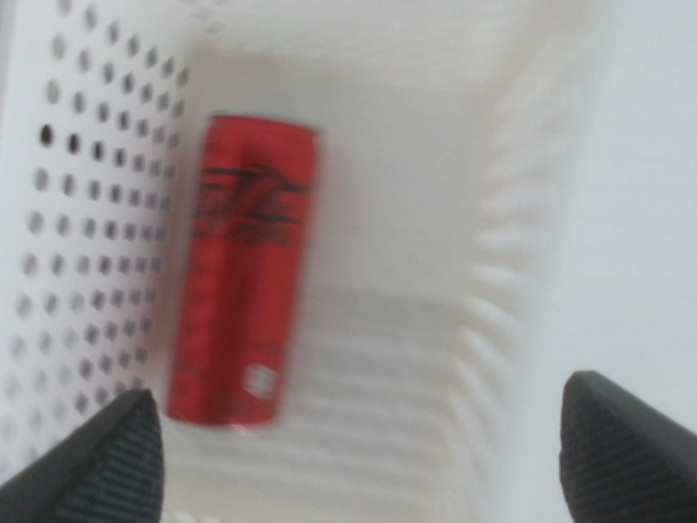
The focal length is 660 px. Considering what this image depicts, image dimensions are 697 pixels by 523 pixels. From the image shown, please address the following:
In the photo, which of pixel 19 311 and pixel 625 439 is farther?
pixel 19 311

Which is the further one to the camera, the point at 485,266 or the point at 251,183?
the point at 485,266

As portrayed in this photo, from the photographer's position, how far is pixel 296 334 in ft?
1.079

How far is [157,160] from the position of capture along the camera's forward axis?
314 millimetres

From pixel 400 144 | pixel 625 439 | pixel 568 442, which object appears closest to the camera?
pixel 625 439

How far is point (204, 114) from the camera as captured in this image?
0.333 m

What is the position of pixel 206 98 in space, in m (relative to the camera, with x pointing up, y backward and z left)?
(0.082, -0.332, 0.071)

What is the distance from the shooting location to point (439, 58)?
0.980ft

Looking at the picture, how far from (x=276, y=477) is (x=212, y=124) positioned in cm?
18.1

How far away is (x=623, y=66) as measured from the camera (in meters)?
0.333

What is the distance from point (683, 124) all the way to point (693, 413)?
0.144 metres

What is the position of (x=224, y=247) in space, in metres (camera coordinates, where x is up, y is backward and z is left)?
(0.006, -0.269, 0.051)

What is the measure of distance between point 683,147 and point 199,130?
0.242 m

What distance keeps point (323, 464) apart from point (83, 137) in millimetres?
192

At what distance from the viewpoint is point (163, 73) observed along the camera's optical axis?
305 millimetres

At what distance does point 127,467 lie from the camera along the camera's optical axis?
0.328 ft

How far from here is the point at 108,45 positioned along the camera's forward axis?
0.257 m

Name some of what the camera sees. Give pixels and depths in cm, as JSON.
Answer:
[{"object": "red can", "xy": [238, 276], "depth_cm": 26.9}, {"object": "dustbin", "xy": [42, 218], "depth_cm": 23.3}]
